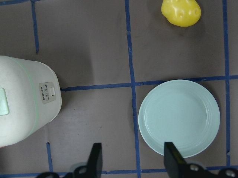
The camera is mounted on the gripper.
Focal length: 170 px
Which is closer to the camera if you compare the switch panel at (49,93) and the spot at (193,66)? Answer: The switch panel at (49,93).
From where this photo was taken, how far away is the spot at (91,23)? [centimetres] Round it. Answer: 45 centimetres.
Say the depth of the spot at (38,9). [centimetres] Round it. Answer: 45 centimetres.
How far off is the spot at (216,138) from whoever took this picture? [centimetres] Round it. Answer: 46 centimetres.
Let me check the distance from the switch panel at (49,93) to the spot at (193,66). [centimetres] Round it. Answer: 35 centimetres.
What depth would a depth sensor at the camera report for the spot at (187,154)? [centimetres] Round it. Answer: 45 centimetres.
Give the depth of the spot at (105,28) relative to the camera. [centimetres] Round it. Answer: 45 centimetres.
